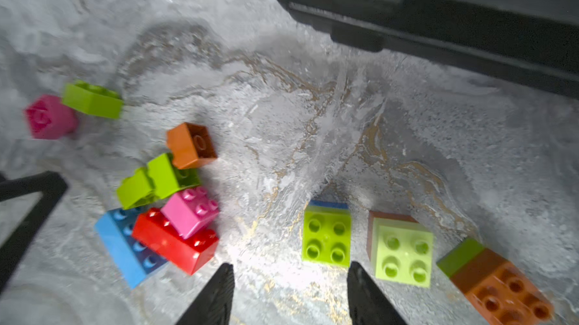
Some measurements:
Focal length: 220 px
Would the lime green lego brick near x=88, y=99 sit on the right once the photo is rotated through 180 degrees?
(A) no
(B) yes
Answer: (B)
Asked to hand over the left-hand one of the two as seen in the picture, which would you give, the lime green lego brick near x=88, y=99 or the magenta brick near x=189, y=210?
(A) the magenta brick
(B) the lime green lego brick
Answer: (B)
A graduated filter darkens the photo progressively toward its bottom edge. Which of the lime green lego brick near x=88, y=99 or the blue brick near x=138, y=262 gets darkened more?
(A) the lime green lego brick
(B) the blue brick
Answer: (B)
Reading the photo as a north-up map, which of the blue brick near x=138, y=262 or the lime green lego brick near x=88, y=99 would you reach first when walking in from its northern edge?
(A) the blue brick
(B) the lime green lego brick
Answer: (B)
